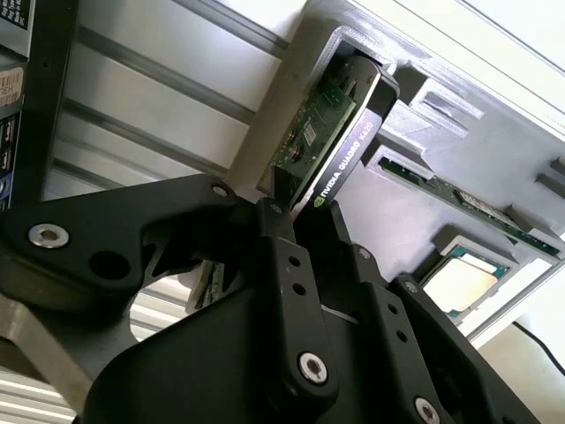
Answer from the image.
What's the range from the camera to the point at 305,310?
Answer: 7.5 centimeters or so.
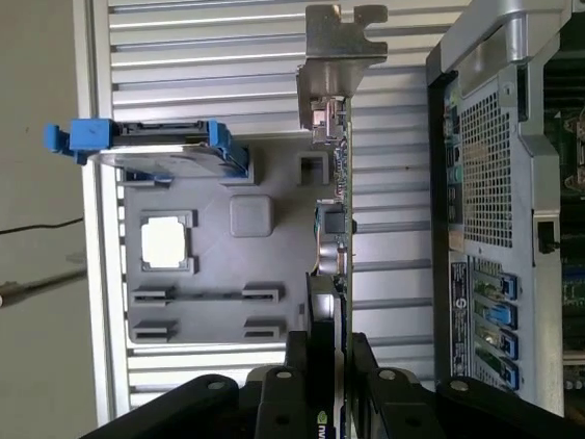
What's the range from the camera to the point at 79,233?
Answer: 127.2 centimeters or so.
